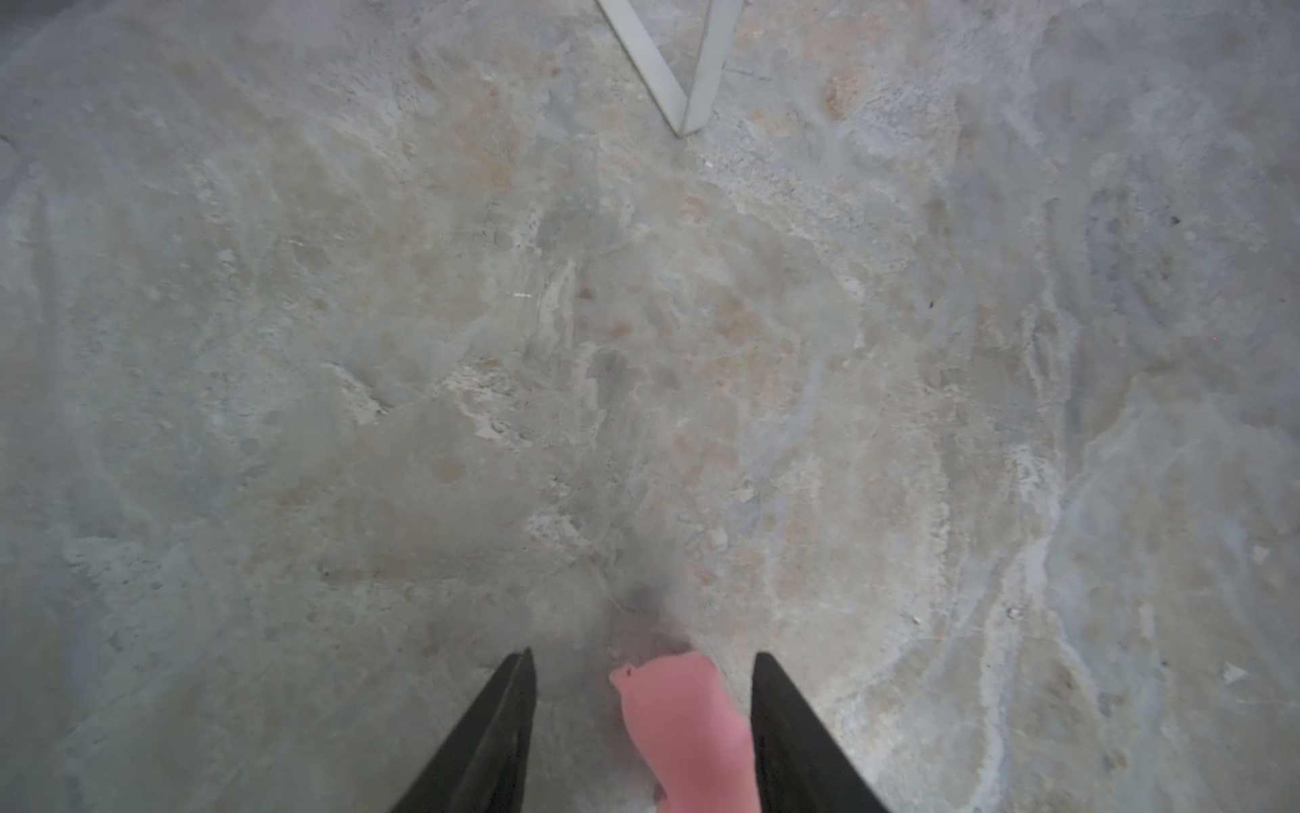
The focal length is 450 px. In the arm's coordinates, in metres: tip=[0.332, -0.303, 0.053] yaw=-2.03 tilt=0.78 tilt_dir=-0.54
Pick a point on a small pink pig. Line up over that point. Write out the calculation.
Small pink pig: pixel (688, 726)
Spot straight below the gripper: (630, 641)
Offset right in the image ~ 0.015 m
Offset up in the image ~ -0.018 m
Image right, in the arm's axes = (cos(yaw), sin(yaw)) = (cos(-2.03), sin(-2.03)) = (-0.443, -0.896)
Image up, in the arm's axes = (-sin(yaw), cos(yaw)) = (0.896, -0.443)
Move = offset right * image right + offset up * image up = 0.015 * (-0.443, -0.896) + (-0.018) * (0.896, -0.443) = (-0.023, -0.005) m
Target = tip + move = (0.332, -0.303) + (-0.023, -0.005) = (0.309, -0.308) m
Length of the move = sqrt((-0.023)**2 + (-0.005)**2) = 0.024 m
Lined up before the move (within 0.02 m)? 0.024 >= 0.02, so no
